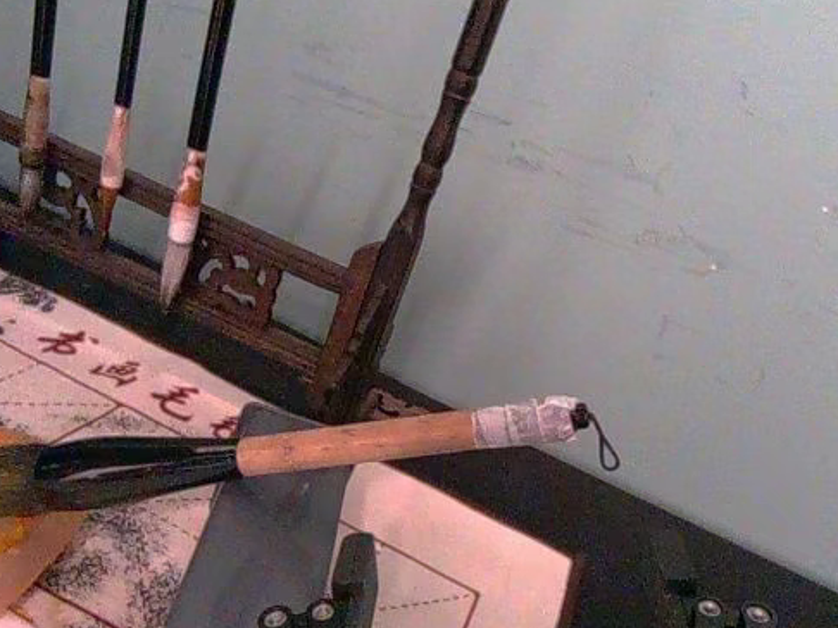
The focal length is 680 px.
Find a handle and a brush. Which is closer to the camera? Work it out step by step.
Handle: pixel (531, 423), depth ~ 21.2 cm
Brush: pixel (187, 195), depth ~ 30.3 cm
Compare the depths: 21.2 < 30.3
Closer: handle
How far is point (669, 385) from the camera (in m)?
0.415
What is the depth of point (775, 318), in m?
0.384
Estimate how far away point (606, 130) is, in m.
0.373
